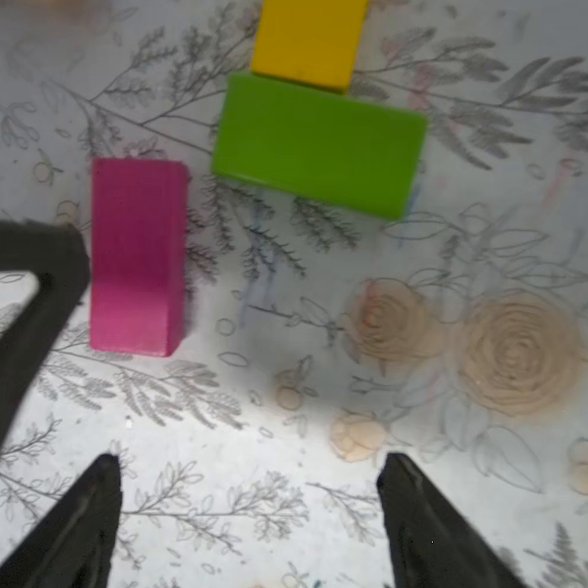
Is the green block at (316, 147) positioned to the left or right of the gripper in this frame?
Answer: right
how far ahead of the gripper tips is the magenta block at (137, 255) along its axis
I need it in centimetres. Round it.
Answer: 5 cm
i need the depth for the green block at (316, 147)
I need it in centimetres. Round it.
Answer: 12 cm
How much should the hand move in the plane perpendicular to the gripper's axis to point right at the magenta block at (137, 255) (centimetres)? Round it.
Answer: left: 4 cm, then up: 3 cm
